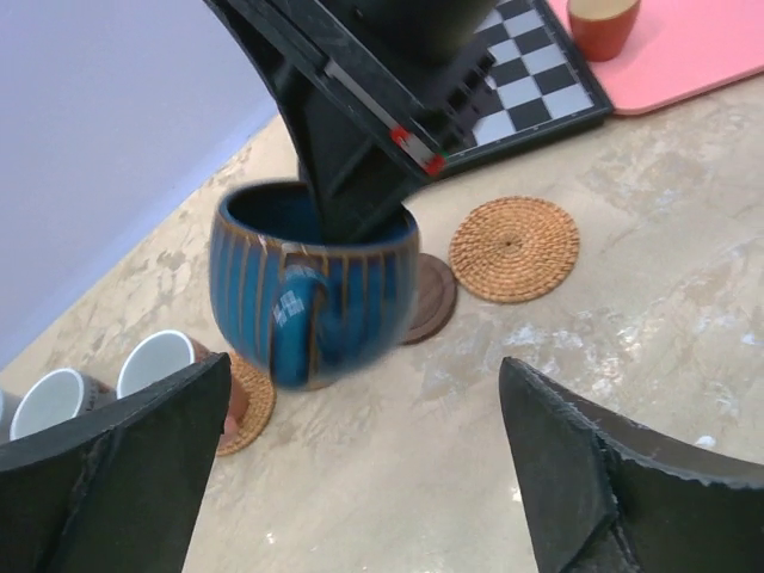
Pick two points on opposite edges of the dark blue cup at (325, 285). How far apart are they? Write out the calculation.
Real size ~ 7.8 cm
Edge pixels: (210, 280), (416, 289)
Size in the image = sqrt((416 - 210)**2 + (289 - 280)**2) = 206 px
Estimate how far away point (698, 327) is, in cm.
31.8
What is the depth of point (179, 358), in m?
0.373
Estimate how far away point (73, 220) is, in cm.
56.8
